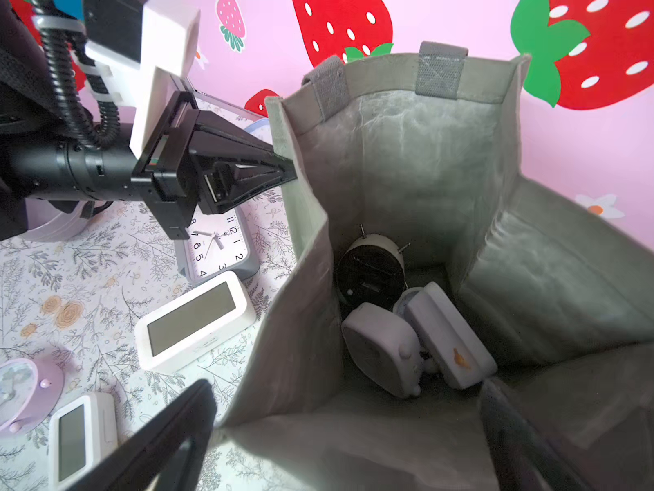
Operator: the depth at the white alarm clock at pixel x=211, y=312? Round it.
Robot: 0.37m
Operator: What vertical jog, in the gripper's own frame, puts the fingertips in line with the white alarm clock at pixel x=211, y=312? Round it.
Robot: 0.15m down
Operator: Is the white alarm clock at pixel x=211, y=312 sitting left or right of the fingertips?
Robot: Left
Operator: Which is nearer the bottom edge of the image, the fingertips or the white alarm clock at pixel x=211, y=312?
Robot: The fingertips
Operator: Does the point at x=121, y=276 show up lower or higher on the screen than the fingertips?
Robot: Higher
